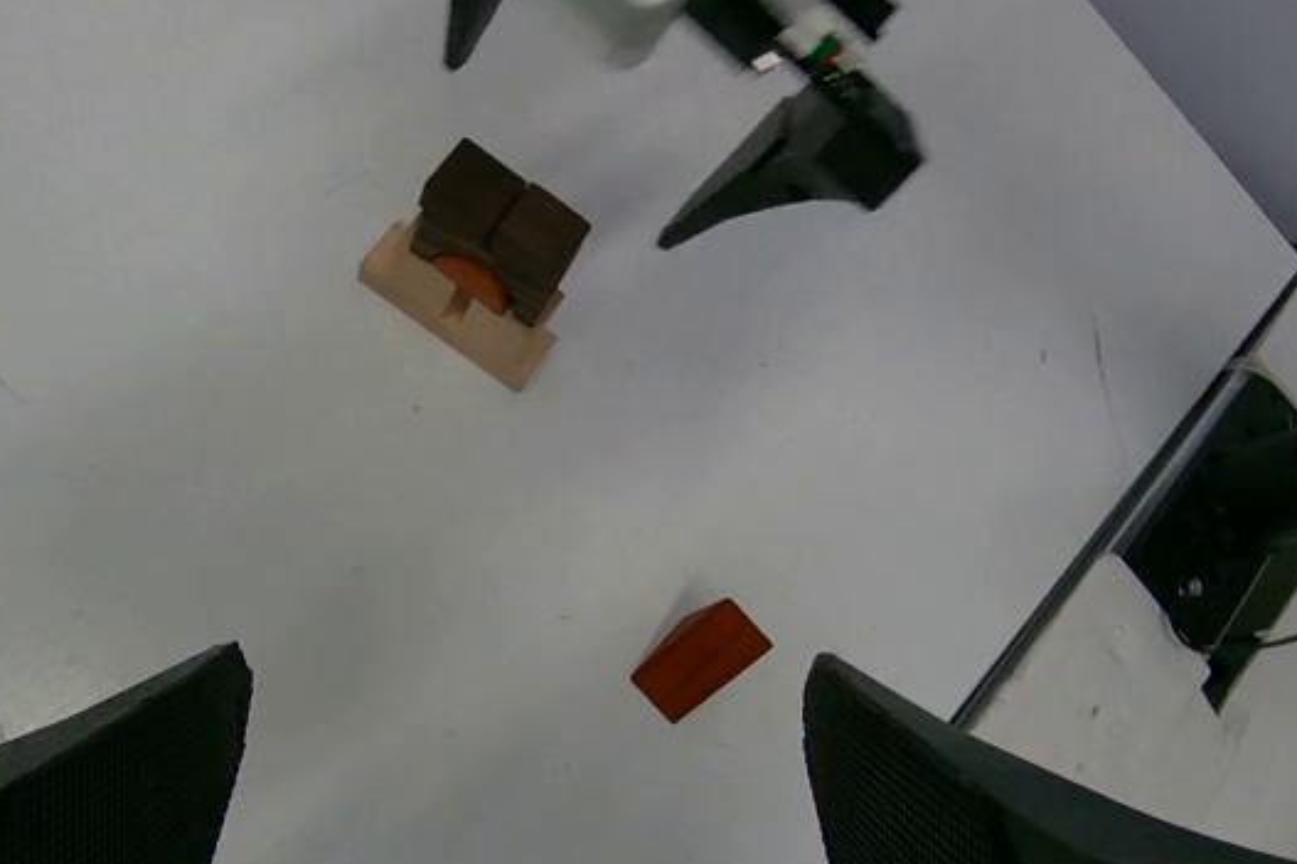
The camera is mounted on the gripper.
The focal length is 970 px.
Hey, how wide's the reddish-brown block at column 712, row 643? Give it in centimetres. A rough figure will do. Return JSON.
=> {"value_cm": 3}
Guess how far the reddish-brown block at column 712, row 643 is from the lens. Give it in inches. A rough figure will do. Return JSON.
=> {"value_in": 16}
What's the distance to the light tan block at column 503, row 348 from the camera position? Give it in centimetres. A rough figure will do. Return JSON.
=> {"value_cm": 42}
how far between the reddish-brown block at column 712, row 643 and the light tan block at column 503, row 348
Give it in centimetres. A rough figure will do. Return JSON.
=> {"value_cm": 16}
